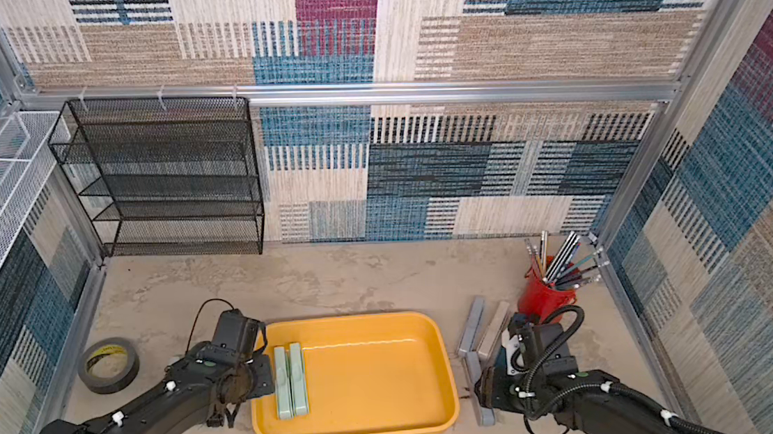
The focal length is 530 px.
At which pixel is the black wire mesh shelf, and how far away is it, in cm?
(150, 175), 111.0 cm
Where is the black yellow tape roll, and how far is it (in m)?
(107, 367), 1.031 m
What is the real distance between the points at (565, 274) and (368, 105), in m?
0.507
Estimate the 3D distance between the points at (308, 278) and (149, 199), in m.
0.392
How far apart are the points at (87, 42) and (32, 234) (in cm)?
37.0
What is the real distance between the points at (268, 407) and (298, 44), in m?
0.637
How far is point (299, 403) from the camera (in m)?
0.939
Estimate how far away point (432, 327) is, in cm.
99.7
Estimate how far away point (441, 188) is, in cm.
116.8
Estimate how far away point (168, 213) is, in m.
1.188
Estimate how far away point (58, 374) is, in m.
1.080
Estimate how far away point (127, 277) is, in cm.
119.3
